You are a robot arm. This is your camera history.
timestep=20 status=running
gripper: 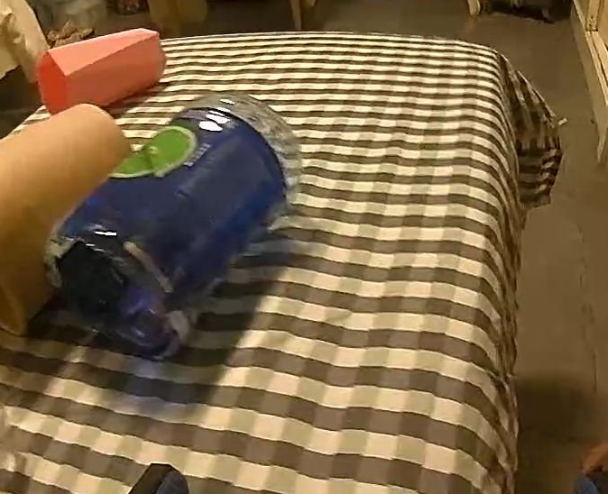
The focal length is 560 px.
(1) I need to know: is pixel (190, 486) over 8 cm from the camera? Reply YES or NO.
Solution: YES
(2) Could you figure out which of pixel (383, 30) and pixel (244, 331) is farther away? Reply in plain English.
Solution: Pixel (383, 30) is the farther one.
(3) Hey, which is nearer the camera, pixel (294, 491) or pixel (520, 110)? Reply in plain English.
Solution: Pixel (294, 491).
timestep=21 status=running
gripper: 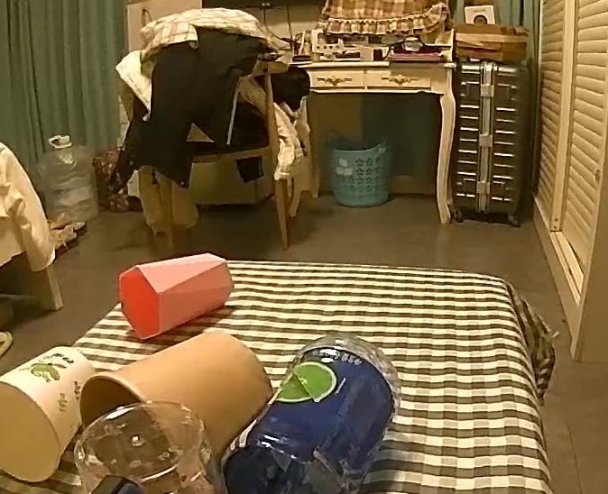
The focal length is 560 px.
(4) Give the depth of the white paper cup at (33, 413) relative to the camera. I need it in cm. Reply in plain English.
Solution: It's 29 cm away.
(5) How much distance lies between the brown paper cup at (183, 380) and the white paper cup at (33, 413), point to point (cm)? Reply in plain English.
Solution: Just about 10 cm.
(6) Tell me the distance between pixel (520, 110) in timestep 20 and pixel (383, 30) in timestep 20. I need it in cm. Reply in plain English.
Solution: 163 cm
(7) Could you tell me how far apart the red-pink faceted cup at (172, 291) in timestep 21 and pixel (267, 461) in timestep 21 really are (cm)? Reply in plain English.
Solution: Somewhere around 25 cm.
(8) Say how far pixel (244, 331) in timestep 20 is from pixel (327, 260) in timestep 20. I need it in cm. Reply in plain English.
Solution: Estimated: 5 cm.
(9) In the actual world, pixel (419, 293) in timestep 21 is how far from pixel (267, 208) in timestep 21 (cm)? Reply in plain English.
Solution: I get 214 cm.
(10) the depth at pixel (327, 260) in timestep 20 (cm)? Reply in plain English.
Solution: 25 cm from the camera.
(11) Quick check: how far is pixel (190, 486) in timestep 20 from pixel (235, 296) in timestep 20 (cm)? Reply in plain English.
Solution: The distance is about 9 cm.
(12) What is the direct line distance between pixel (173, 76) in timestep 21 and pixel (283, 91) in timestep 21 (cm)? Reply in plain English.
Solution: Roughly 49 cm in a straight line.
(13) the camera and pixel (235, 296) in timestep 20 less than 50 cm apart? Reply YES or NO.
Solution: YES
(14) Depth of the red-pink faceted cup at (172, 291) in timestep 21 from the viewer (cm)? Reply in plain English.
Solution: Its depth is about 47 cm.
